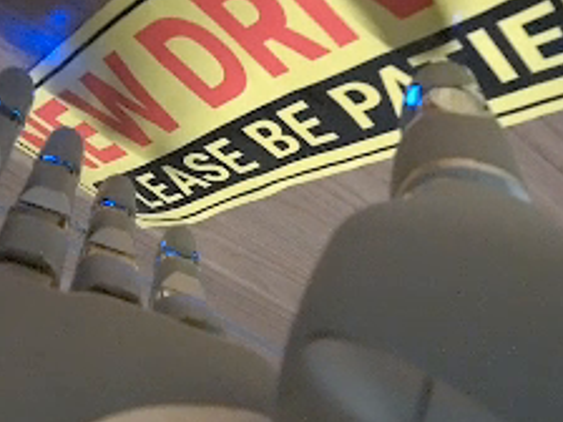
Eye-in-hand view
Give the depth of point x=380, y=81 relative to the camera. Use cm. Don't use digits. Seventeen centimetres
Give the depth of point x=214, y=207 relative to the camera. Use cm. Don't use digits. Twenty-five centimetres
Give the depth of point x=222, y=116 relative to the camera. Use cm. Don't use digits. Twenty centimetres
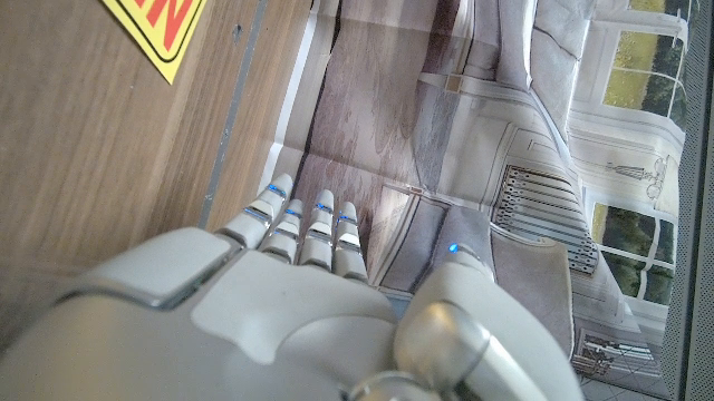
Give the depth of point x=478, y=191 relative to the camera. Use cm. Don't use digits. Forty-four centimetres
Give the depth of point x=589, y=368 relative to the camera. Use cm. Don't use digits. Forty-four centimetres
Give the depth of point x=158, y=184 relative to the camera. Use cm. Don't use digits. Seventeen centimetres
